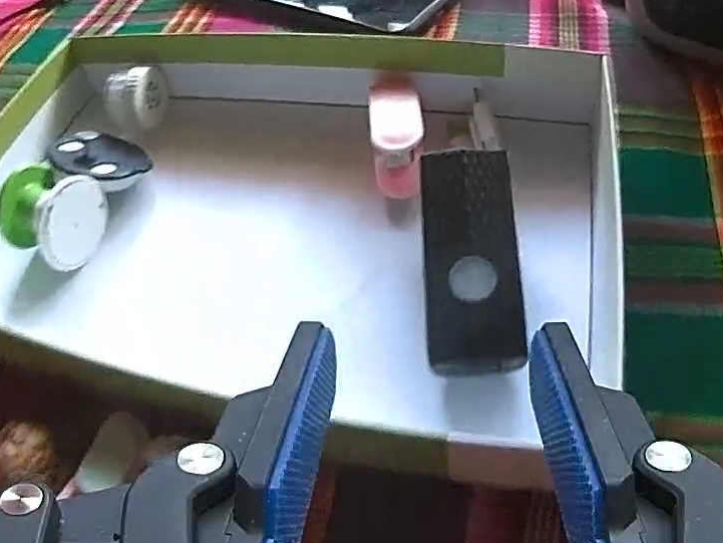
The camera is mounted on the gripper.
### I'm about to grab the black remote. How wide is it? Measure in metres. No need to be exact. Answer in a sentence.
I'd say 0.03 m.

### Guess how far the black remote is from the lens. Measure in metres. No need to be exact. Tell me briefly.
Estimated at 0.18 m.

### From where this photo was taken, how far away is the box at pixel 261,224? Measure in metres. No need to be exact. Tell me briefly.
0.22 m or so.

